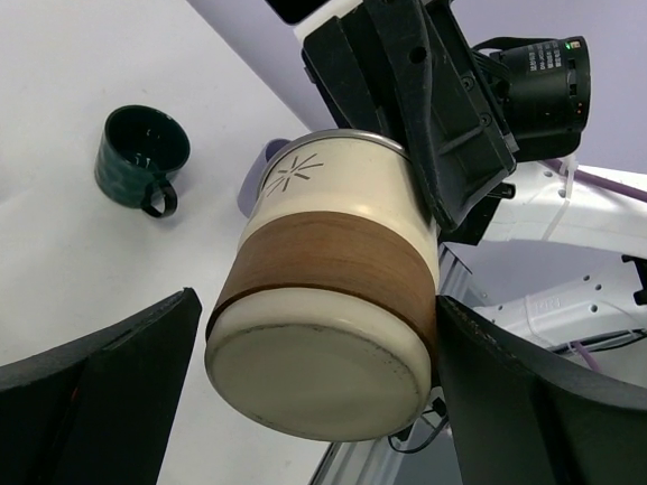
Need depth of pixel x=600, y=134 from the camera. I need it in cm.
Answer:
60.4 cm
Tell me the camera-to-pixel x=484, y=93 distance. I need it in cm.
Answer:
20.5 cm
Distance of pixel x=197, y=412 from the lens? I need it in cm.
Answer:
45.8 cm
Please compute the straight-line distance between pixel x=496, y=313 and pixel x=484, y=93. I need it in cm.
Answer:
37.2 cm
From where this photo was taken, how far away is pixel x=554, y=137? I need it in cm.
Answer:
25.7 cm
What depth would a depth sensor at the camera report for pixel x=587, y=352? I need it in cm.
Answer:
74.5 cm
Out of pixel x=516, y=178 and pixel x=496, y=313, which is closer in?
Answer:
pixel x=516, y=178
